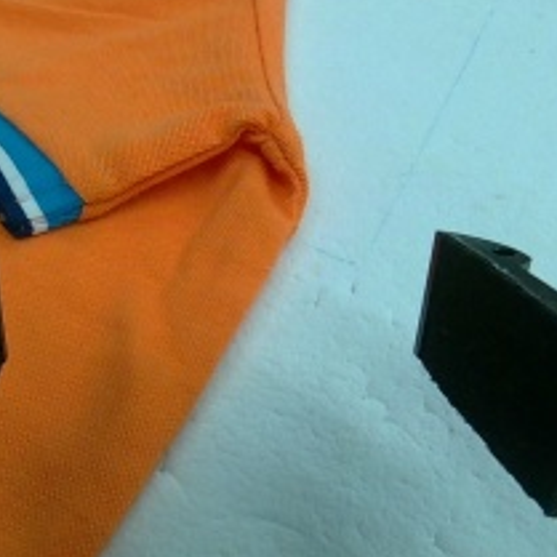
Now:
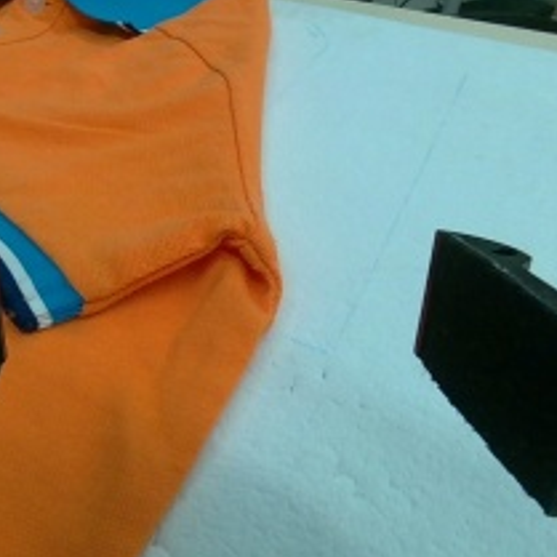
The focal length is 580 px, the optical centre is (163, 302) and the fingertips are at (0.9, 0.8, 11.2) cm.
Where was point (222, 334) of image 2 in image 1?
[240, 241]
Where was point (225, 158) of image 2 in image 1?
[244, 46]
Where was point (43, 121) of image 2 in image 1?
[38, 4]
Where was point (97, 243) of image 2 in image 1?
[99, 139]
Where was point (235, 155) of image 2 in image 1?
[256, 43]
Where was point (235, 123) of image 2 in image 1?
[256, 7]
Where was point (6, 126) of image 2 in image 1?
out of view
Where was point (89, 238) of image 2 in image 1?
[90, 133]
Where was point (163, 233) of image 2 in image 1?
[175, 128]
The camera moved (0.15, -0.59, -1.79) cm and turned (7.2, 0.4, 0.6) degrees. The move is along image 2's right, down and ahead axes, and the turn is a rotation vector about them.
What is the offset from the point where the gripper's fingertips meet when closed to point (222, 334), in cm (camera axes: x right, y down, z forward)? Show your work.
Same point in image 1: (240, 241)
Lens distortion: small
Corrected for the turn = (240, 241) rotated by (-7.2, -0.4, -0.6) degrees = (235, 313)
Parallax in y = 313 - 334 = -21 px
Pixels from centre = 313 - 302 = 11 px
Depth = (focal length * move down - pixels from centre * move ahead) / parallax = (580 * (-0.59) - 11 * (-1.79)) / (-21) = (-342.2 - (-19.69)) / (-21) = -322.51 / (-21) = 15.4 cm
Right of the camera = (x - centre x) * depth / focal length = (222 - 163) * 15.4 / 580 = 1.6 cm
Down from the camera = (y - centre y) * depth / focal length = (334 - 302) * 15.4 / 580 = 0.8 cm
From the fingertips = (right, down, depth) - fingertips = (1.6, 0.8, 15.4) - (0.9, 0.8, 11.2) = (0.7, 0.0, 4.2) cm
If I closed now, would that point be between the fingertips? no
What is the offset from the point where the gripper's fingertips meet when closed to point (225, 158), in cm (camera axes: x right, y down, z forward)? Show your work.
Same point in image 1: (244, 46)
Lens distortion: small
Corrected for the turn = (244, 46) rotated by (-7.2, -0.4, -0.6) degrees = (234, 128)
Parallax in y = 128 - 158 = -30 px
Pixels from centre = 128 - 302 = -174 px
Depth = (focal length * move down - pixels from centre * move ahead) / parallax = (580 * (-0.59) - (-174) * (-1.79)) / (-30) = (-342.2 - 311.46) / (-30) = -653.66 / (-30) = 21.8 cm
Right of the camera = (x - centre x) * depth / focal length = (225 - 163) * 21.8 / 580 = 2.3 cm
Down from the camera = (y - centre y) * depth / focal length = (158 - 302) * 21.8 / 580 = -5.4 cm
From the fingertips = (right, down, depth) - fingertips = (2.3, -5.4, 21.8) - (0.9, 0.8, 11.2) = (1.4, -6.2, 10.6) cm
If I closed now, would that point be between the fingertips? no
